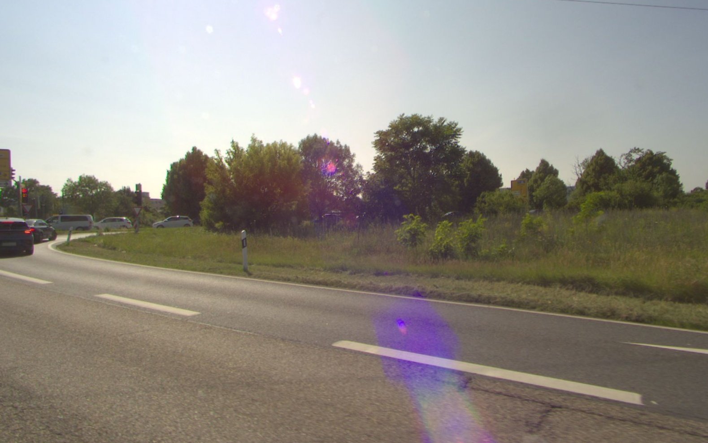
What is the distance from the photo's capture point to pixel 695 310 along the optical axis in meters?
7.40

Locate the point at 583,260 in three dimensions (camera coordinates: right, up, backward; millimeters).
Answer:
(6061, -1000, -11596)

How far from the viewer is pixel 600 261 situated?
36.6 feet

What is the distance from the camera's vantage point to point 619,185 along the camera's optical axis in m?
51.0

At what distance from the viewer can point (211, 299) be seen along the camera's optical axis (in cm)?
836

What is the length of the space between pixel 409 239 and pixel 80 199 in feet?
267

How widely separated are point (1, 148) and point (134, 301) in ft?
113

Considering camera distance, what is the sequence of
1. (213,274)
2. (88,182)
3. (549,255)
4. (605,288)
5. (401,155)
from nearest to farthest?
(605,288) → (213,274) → (549,255) → (401,155) → (88,182)

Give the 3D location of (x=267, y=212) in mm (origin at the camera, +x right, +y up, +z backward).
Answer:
(-6383, 625, -32562)

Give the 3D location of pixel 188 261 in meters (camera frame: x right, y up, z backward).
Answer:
(-5.73, -1.32, -15.30)

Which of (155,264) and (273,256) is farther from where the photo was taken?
(273,256)

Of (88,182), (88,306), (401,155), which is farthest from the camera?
(88,182)

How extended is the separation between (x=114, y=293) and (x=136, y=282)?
155 centimetres

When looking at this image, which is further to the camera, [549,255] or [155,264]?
[155,264]

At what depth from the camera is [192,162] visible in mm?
59445

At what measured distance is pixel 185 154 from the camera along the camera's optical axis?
60340 mm

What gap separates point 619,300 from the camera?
8140 millimetres

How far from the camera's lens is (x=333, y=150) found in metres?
38.5

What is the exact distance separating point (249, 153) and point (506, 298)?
26.3 metres

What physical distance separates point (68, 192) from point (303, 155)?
54481mm

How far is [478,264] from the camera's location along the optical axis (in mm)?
10541

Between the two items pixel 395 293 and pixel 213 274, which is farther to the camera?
pixel 213 274

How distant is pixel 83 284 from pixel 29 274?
294 centimetres
